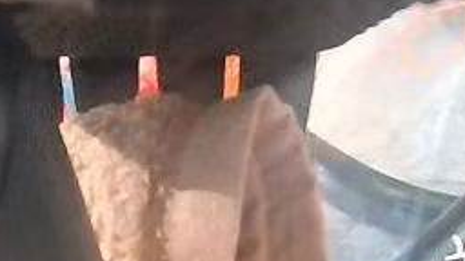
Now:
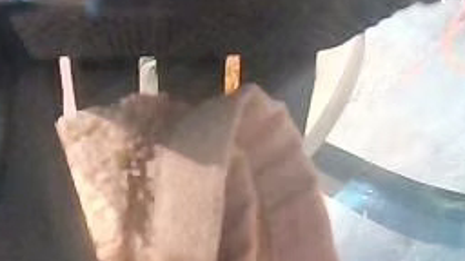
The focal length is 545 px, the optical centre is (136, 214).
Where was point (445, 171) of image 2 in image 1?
[396, 160]
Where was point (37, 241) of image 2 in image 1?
on the gripper
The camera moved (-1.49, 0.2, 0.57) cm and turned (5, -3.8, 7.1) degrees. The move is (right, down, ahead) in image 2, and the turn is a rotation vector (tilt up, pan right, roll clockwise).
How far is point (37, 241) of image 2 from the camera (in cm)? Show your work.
Match in image 1: it moves with the camera, so can't triangulate
Estimated depth ≈ 6.3 cm
